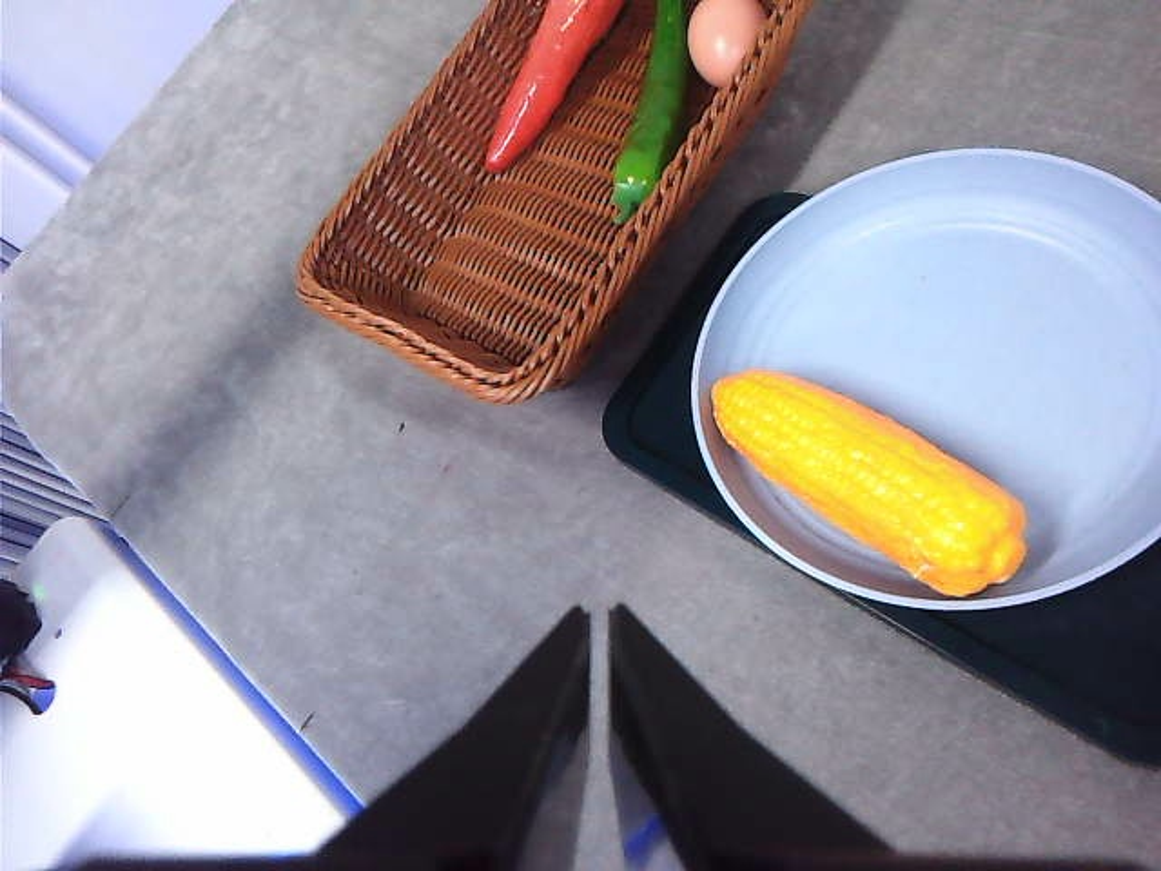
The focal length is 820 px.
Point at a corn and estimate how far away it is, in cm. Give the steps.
Pixel: (869, 478)
Edge pixels: (718, 381), (1017, 570)
Apparent span = √((1017 - 718)² + (570 - 381)²) = 354 px
True span ≈ 13.2 cm
Depth = focal length · true span / apparent span = 820 · 13.2 / 354 = 30.6 cm
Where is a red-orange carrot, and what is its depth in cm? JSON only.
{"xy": [546, 82], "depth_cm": 46.9}
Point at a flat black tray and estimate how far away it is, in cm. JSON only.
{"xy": [1089, 670], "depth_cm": 28.0}
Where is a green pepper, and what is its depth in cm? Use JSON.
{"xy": [648, 120], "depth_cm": 42.6}
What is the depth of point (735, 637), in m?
0.336
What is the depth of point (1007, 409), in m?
0.325
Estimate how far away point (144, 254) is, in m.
0.625
